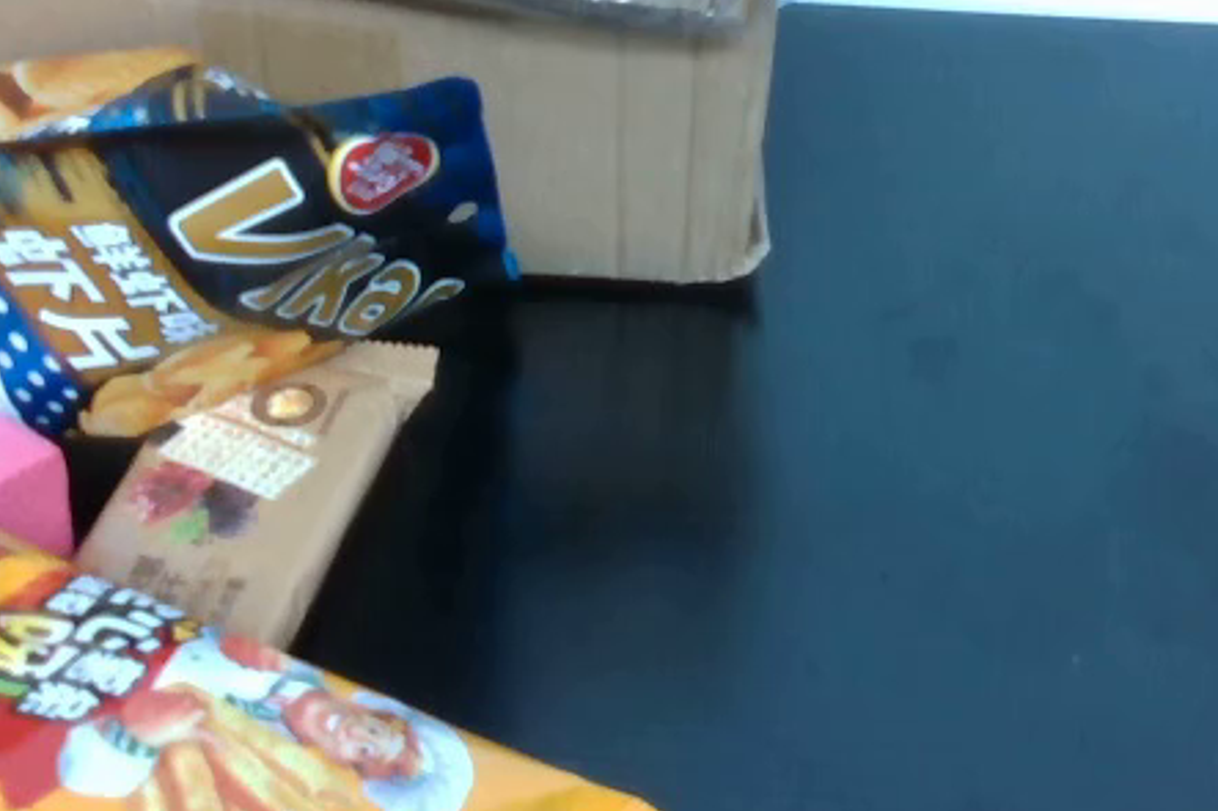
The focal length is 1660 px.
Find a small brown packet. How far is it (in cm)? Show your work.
Location: (251, 487)
Edge pixels: (183, 417), (357, 511)
Size in pixels = √((357 - 183)² + (511 - 417)²) = 198 px
True size ≈ 5.0 cm
Distance = focal length · true size / size in pixels = 1660 · 5.0 / 198 = 41.9 cm
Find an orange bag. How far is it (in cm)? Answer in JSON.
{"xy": [213, 806], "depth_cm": 27.8}
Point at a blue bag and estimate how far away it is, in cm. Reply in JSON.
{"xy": [240, 268], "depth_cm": 38.8}
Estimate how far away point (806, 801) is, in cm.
37.1
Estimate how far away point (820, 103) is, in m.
0.582
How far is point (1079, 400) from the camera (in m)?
0.482
